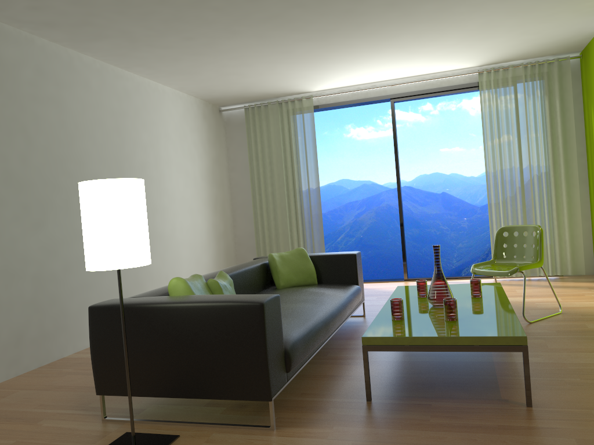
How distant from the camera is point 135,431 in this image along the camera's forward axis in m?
2.58

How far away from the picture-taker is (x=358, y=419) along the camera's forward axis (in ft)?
8.22

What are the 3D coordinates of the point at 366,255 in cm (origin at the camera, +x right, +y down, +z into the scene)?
(177, 83, 1303)

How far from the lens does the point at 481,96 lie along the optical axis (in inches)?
250

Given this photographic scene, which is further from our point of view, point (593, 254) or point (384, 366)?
point (593, 254)

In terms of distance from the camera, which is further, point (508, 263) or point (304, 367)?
point (508, 263)

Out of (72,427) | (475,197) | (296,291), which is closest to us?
(72,427)

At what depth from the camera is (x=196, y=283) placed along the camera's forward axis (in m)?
3.09

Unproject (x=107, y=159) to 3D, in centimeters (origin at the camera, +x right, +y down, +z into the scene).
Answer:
(-181, -61, 493)

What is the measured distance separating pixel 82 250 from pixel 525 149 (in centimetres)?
506

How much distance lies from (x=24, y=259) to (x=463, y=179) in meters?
10.6

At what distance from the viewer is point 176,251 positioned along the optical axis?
598cm

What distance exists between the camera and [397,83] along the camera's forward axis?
6609mm

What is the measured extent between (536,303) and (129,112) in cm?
443

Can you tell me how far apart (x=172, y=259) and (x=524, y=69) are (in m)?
4.76

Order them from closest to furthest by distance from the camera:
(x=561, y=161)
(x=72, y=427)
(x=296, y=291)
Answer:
(x=72, y=427), (x=296, y=291), (x=561, y=161)

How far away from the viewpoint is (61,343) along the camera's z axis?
4207mm

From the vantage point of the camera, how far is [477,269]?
4.46 metres

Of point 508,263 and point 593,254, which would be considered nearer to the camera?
point 508,263

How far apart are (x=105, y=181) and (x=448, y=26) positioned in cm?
376

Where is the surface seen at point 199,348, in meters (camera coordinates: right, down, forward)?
(-0.48, 0.62, 2.53)

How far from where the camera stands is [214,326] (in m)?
2.51

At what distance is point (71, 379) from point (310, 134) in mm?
4470
